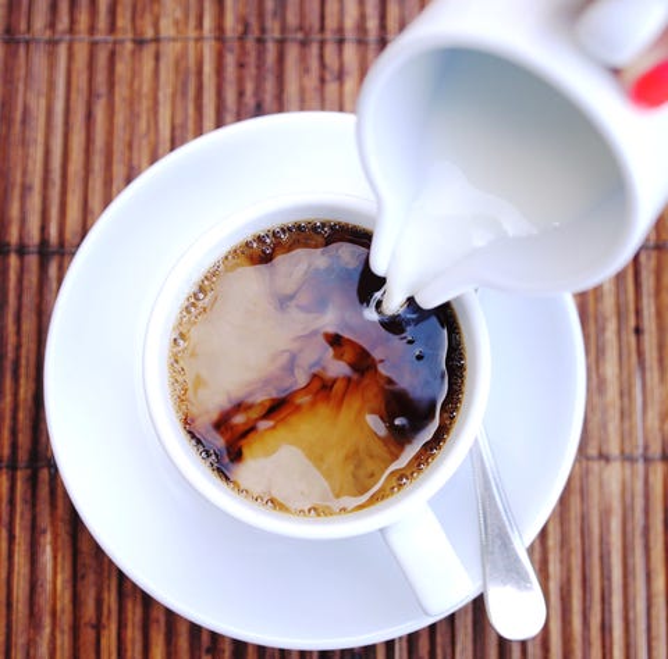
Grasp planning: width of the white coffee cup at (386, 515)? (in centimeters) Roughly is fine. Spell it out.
Nine centimetres.
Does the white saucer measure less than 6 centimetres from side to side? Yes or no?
No.
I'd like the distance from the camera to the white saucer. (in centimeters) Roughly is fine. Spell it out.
Forty centimetres.
